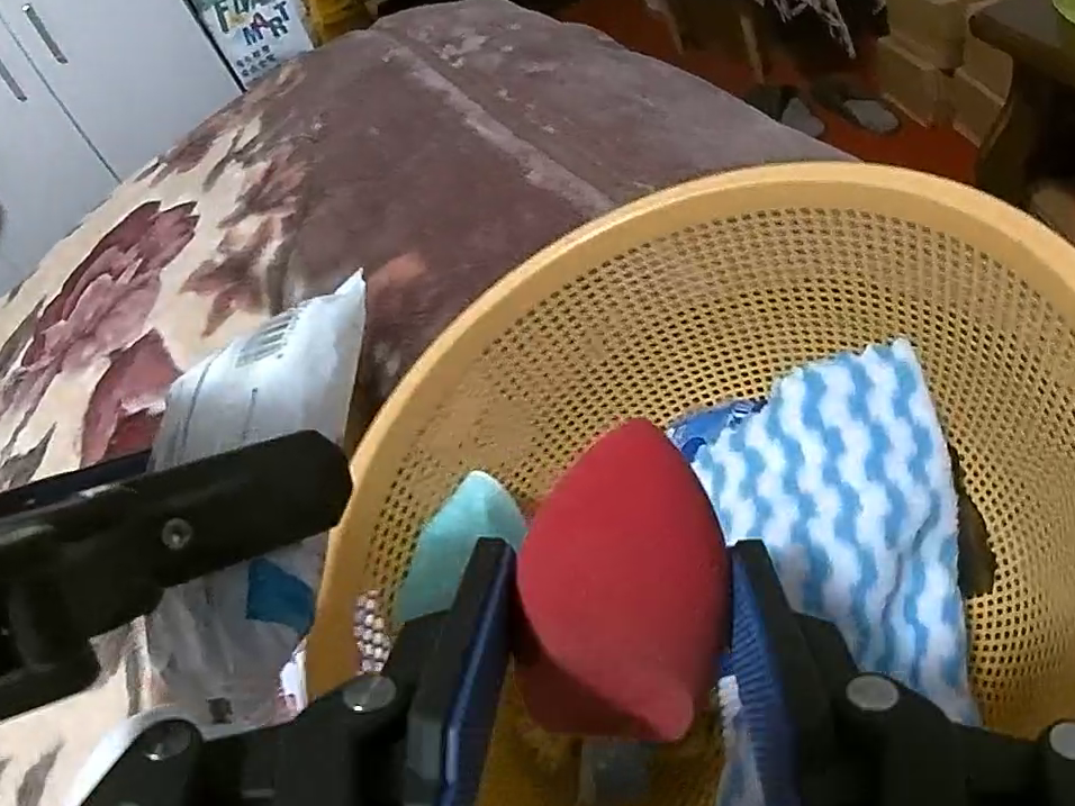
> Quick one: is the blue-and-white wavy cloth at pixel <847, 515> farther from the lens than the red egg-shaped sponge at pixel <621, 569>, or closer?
Farther.
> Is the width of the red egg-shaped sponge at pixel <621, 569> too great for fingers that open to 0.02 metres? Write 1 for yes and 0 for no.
1
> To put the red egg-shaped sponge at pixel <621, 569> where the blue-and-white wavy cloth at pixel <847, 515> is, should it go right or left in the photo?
Right.
